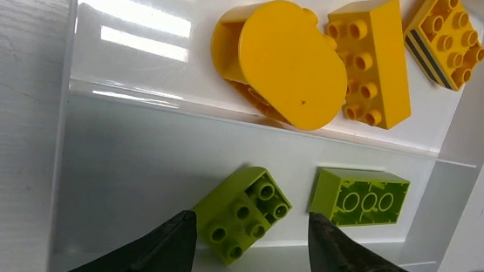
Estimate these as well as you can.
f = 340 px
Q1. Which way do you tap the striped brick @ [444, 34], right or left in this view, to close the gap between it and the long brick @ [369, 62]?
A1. Left.

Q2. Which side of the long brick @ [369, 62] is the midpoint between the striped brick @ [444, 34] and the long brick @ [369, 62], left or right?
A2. Right.

